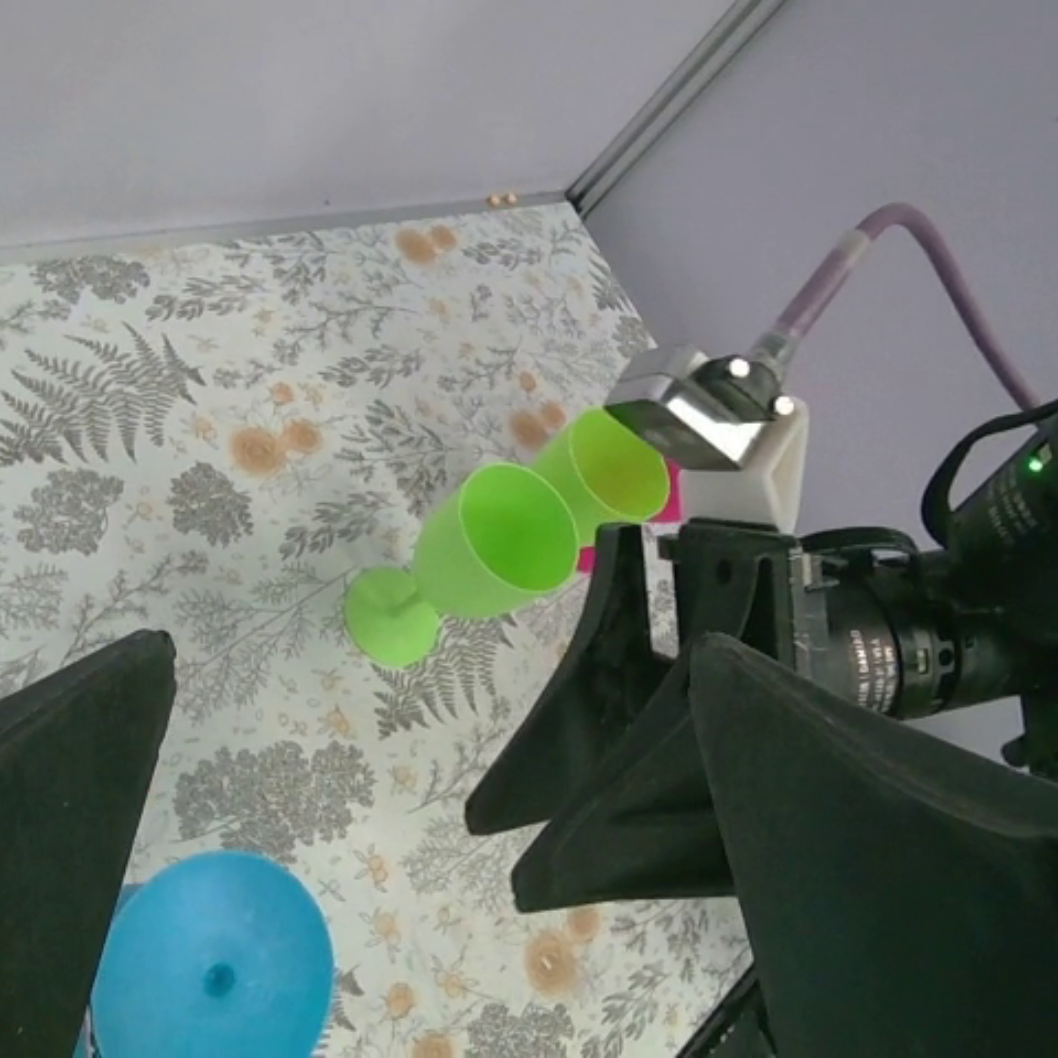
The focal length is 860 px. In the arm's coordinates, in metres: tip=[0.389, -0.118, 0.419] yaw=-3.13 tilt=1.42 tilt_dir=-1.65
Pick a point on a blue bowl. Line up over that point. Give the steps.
Blue bowl: pixel (214, 959)
Where the gripper would land: (59, 898)
Error right in the picture: about 0.019 m
Error up in the picture: about -0.040 m
Picture right, in the arm's axes = (cos(yaw), sin(yaw)) = (cos(-3.13), sin(-3.13)) = (-1.000, -0.012)
Picture up, in the arm's axes = (-sin(yaw), cos(yaw)) = (0.012, -1.000)
Move = error right * picture right + error up * picture up = 0.019 * (-1.000, -0.012) + (-0.040) * (0.012, -1.000) = (-0.019, 0.040) m
New position = tip + move = (0.389, -0.118) + (-0.019, 0.040) = (0.370, -0.078) m
Distance to move = sqrt((-0.019)^2 + 0.040^2) = 0.044 m
Already lined up (within 0.02 m)? 0.044 >= 0.02, so no
